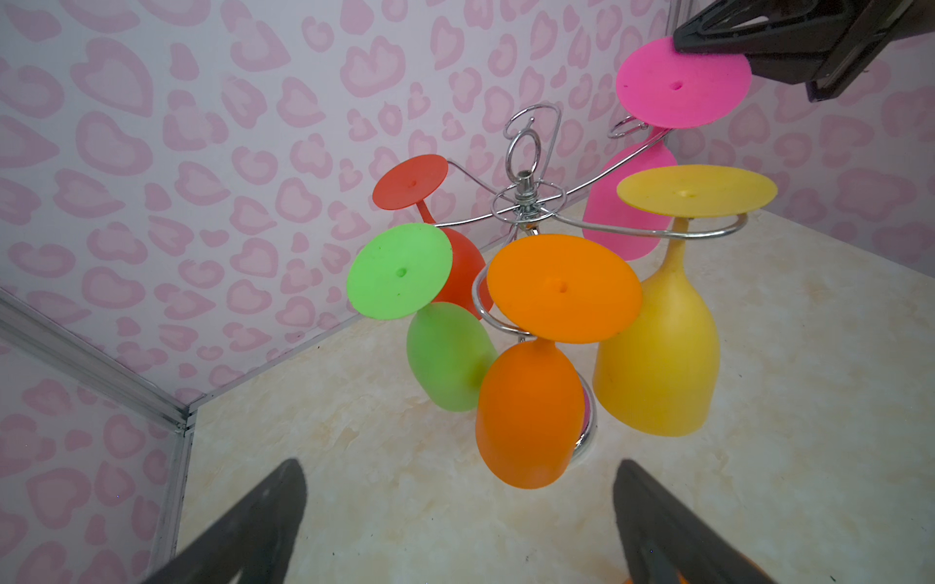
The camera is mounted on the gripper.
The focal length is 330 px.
Set the gripper width for the disc at pixel <401, 268>: how wide is it? A rough figure will do. Tell me briefly. Answer: Probably around 74 mm.
What's the range from the camera to the disc at pixel <401, 268>? A rough figure will do. Tell me briefly. Answer: Roughly 223 mm from the viewpoint.
